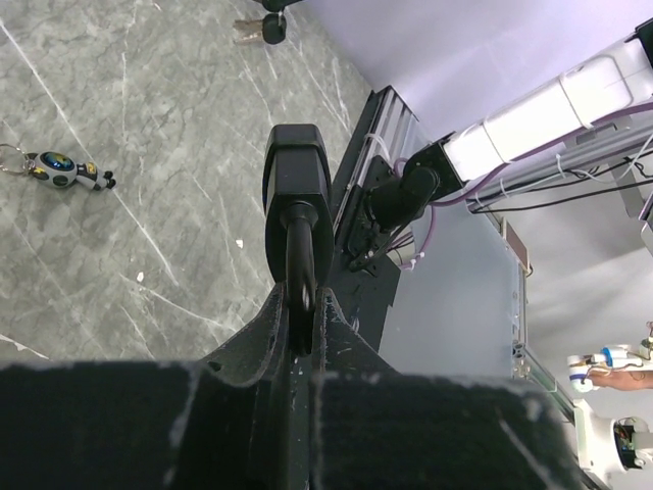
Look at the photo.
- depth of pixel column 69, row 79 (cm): 32.9
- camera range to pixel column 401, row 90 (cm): 74.0
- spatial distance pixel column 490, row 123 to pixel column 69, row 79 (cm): 40.4
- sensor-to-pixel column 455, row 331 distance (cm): 66.1
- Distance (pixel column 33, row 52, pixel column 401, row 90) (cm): 58.3
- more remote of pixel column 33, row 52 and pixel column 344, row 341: pixel column 33, row 52
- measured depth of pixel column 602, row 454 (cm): 83.9
